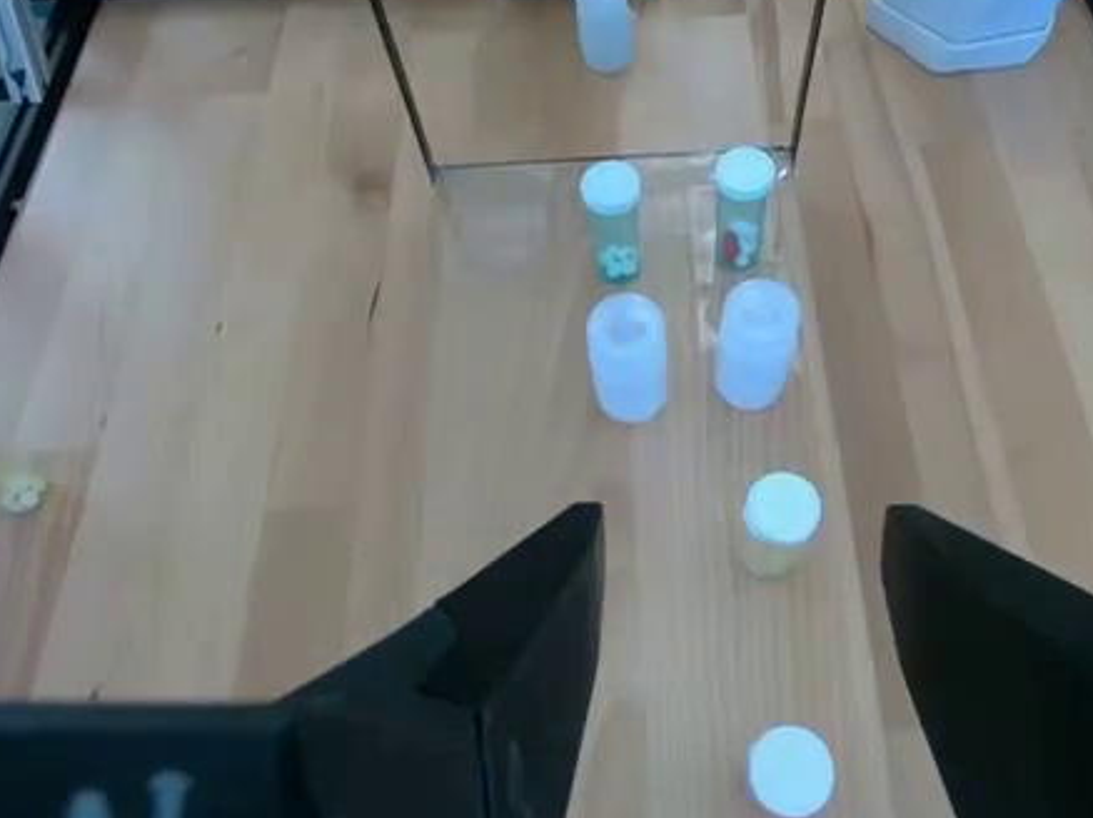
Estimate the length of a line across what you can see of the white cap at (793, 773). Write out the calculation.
Physical size ≈ 2.6 cm
Endpoints: (749, 773), (834, 773)
Size in pixels = 834 - 749 = 85 px
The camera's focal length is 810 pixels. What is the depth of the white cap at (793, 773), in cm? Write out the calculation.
Distance = focal length * physical size / size in pixels = 810 * 2.6 / 85 = 24.8 cm
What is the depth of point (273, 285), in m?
0.470
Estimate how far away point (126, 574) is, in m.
0.391
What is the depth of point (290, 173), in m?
0.511
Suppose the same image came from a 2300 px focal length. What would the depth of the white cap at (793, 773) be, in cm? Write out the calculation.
Distance = focal length * physical size / size in pixels = 2300 * 2.6 / 85 = 70.4 cm
